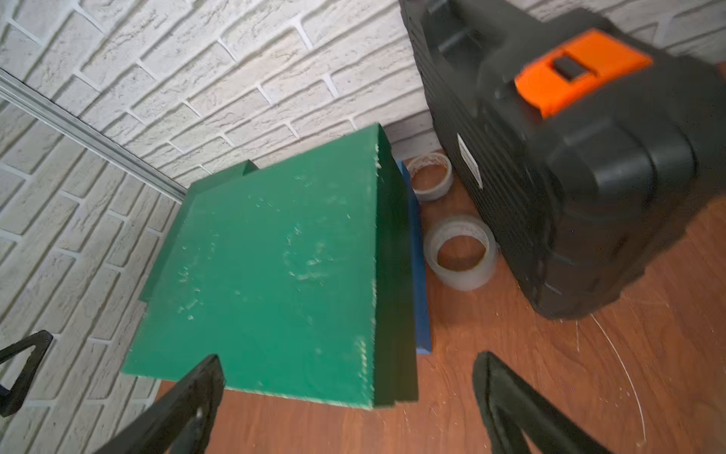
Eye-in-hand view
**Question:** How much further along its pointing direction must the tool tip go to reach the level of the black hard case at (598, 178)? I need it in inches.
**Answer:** 2.2 in.

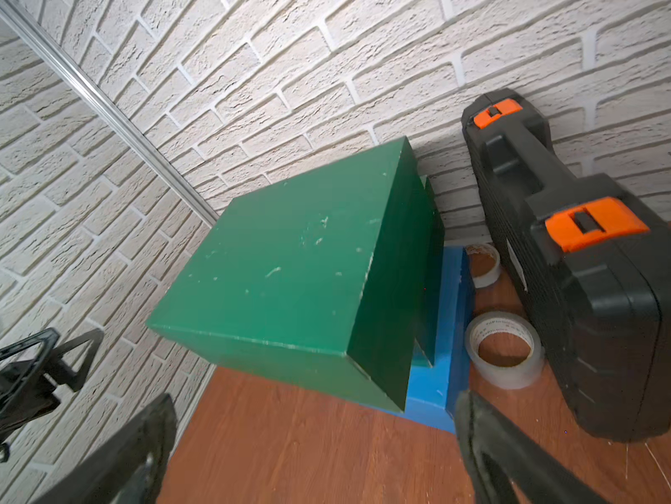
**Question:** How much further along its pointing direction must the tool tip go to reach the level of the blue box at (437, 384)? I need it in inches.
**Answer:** 7.7 in.

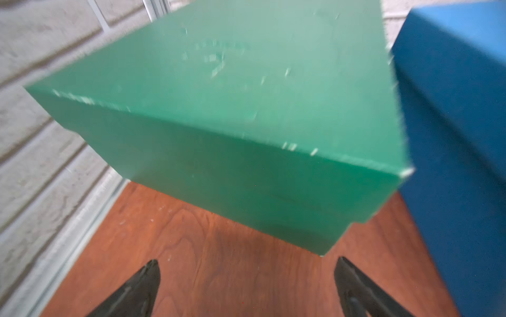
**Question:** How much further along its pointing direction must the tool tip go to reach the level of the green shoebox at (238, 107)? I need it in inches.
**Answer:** 1.3 in.

